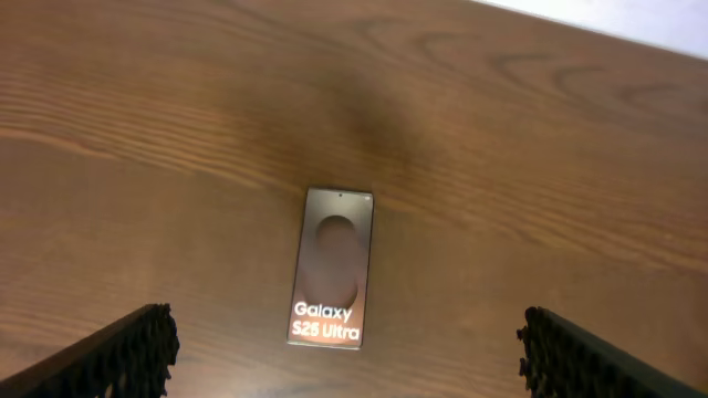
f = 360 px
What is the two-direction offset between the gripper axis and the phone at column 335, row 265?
left by 2.2 centimeters, down by 15.8 centimeters
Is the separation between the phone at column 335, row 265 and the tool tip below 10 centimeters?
no
